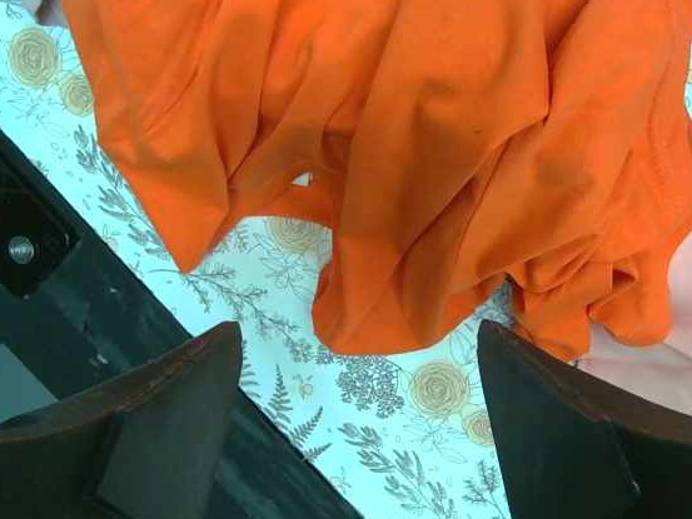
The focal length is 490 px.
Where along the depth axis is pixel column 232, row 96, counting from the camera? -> 22.7 centimetres.
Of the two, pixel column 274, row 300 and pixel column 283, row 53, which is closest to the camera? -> Pixel column 283, row 53.
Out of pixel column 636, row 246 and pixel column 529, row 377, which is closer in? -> Pixel column 529, row 377.
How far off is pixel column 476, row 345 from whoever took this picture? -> 32.2 centimetres.
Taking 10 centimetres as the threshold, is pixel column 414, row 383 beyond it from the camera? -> Yes.
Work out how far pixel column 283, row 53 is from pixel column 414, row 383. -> 22.3 centimetres.
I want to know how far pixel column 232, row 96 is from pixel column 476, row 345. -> 21.3 centimetres.
